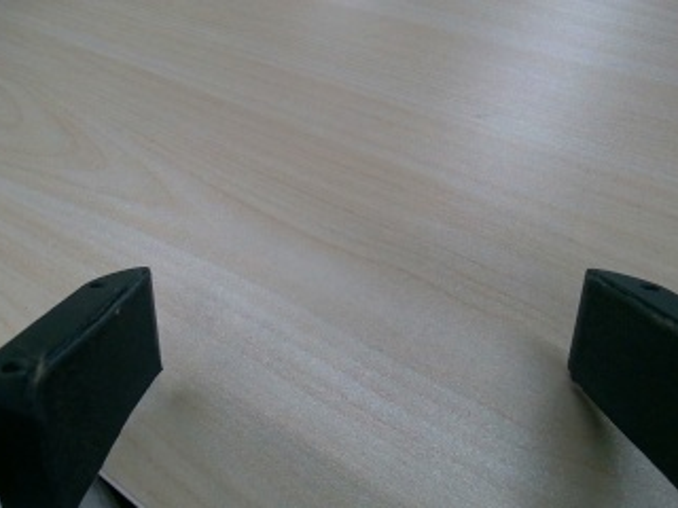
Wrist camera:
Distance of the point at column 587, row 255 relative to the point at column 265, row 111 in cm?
10.9 cm.
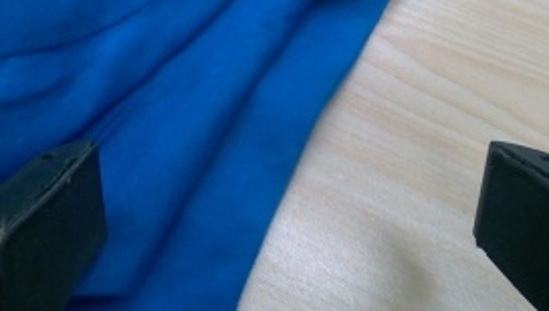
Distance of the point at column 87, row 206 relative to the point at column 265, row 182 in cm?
5.4 cm.
